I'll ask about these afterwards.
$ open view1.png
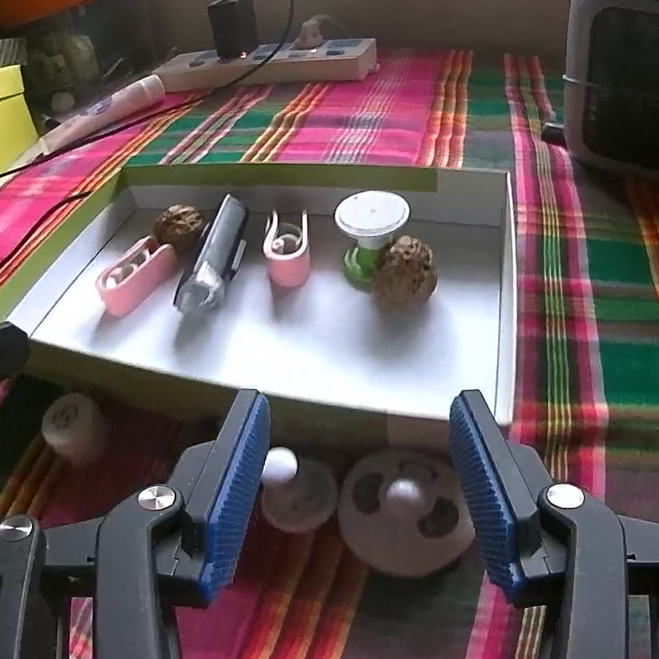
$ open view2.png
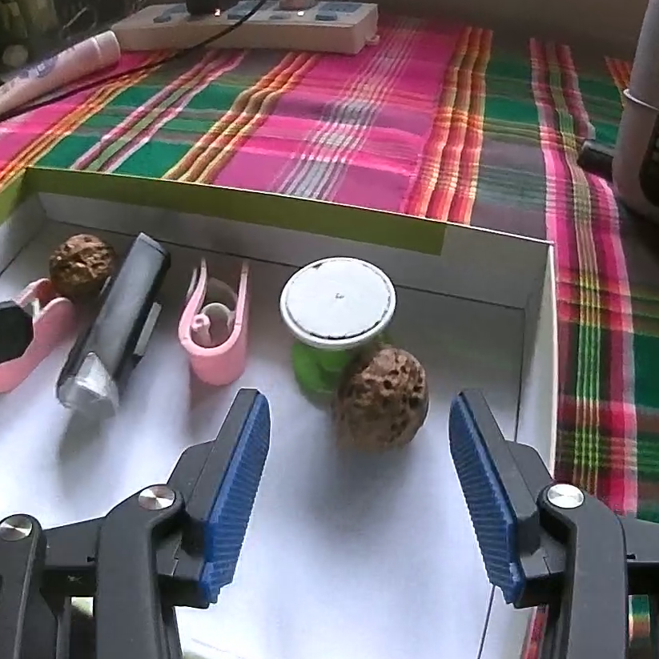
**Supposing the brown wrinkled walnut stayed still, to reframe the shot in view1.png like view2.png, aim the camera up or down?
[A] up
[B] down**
A

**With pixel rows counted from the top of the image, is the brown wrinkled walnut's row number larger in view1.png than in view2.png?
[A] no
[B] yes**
A

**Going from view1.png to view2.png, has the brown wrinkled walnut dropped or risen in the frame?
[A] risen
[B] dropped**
B

